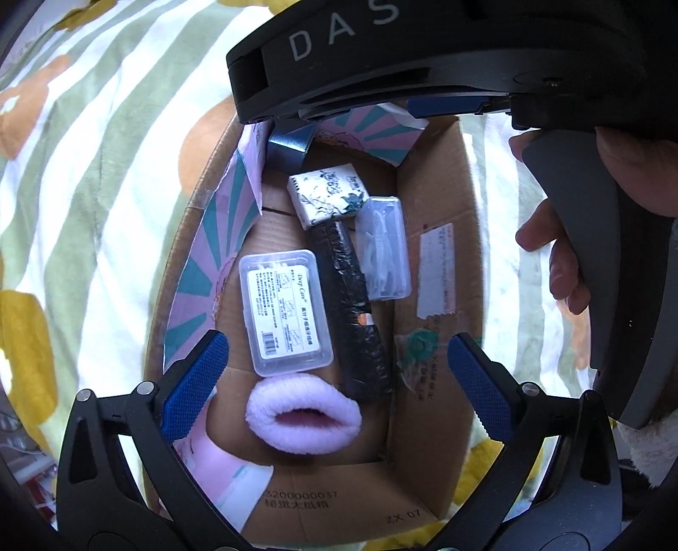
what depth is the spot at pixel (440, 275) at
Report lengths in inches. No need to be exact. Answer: 7 inches
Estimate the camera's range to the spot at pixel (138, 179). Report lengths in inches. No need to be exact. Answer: 7 inches
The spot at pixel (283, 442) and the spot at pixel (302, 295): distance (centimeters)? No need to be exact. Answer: 10 centimeters
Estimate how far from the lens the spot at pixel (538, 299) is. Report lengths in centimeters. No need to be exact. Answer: 31 centimeters
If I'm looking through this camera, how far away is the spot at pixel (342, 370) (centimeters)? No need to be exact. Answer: 19 centimeters
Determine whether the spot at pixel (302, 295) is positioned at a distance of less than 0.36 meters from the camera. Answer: yes
